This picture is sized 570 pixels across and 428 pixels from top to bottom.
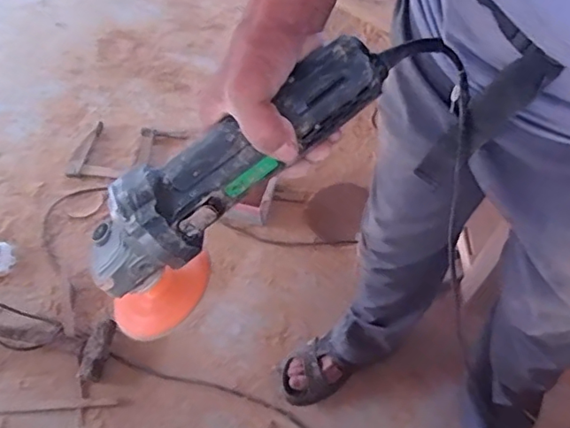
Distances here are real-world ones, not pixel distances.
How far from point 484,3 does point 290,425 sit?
92.8 cm

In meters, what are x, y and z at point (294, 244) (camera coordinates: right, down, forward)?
(0.022, 0.073, 1.305)

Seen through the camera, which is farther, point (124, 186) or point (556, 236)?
point (556, 236)

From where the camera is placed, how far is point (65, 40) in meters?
1.634

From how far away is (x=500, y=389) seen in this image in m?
0.944

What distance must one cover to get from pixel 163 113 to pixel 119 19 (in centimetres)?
42.2

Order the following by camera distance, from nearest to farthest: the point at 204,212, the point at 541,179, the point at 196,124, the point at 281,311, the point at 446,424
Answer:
the point at 204,212 → the point at 541,179 → the point at 446,424 → the point at 281,311 → the point at 196,124

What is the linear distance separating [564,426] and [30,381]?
1091 millimetres

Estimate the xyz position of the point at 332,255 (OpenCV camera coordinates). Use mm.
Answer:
(110, 95, 1273)

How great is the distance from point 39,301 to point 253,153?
1.004 meters

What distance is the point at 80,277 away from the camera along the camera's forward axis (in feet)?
4.072

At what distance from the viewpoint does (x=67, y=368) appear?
3.693ft

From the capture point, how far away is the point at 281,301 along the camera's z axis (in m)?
1.232

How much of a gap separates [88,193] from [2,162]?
254 millimetres

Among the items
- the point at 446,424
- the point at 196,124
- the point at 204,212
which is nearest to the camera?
the point at 204,212

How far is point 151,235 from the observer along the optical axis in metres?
0.385

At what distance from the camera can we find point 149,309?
17.84 inches

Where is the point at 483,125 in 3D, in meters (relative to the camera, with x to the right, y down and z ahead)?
(0.174, -0.078, 0.482)

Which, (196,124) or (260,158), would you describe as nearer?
(260,158)

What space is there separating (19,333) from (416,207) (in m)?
0.911

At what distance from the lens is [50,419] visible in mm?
1097

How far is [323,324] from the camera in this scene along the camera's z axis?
1.200m
